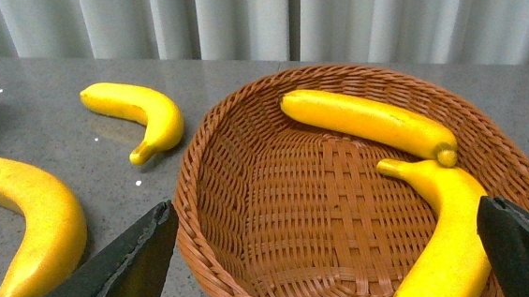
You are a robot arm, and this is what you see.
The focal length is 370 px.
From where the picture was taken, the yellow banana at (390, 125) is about 14.1 inches away.
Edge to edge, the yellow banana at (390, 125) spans 1.5 inches.
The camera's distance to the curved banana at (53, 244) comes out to 9.8 inches.
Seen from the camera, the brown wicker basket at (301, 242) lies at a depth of 11.0 inches.
